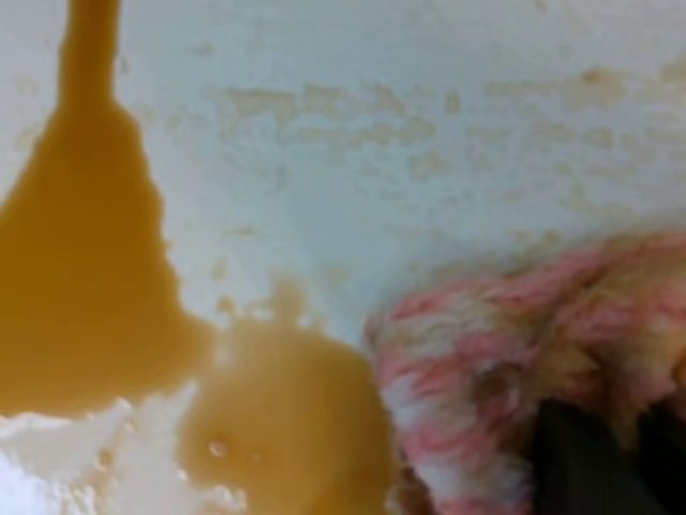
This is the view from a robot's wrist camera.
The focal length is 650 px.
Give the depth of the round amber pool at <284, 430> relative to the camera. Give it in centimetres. 14
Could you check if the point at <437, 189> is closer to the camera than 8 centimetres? no
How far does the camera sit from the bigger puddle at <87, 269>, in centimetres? 15
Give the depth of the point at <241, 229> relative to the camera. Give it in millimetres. 139
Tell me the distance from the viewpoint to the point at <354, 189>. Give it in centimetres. 13
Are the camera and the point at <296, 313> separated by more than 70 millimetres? yes
